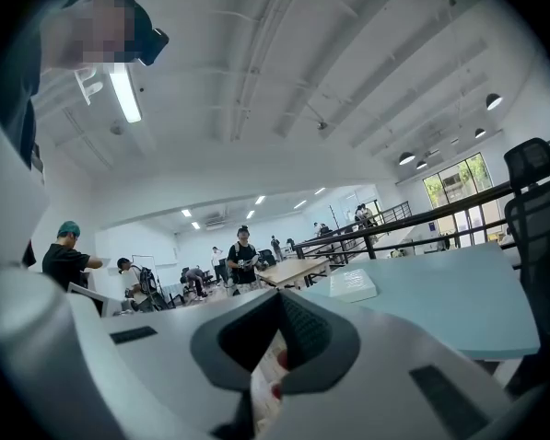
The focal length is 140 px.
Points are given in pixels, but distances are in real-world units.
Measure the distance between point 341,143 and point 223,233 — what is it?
5.995m

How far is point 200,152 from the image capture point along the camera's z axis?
240.8cm

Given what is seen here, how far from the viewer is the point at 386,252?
3805mm

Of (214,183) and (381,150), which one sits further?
(381,150)

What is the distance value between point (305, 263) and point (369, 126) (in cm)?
478.8

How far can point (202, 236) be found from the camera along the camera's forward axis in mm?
5740

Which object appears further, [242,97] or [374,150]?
[374,150]

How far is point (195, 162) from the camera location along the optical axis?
2341 millimetres

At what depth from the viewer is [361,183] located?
4372 mm

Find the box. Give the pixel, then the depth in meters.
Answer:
(354,284), 0.680 meters

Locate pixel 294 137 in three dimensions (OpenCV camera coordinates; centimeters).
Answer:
(51.3, -224.3, 342.8)

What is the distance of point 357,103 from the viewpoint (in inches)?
96.95

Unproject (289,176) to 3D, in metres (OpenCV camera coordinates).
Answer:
(0.330, -0.991, 3.043)

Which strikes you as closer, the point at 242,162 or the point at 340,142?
the point at 242,162

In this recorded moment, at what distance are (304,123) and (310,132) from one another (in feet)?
1.394

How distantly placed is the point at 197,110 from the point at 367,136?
15.971 feet

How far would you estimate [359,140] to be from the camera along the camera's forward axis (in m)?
3.979

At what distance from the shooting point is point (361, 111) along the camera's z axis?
285.3 cm
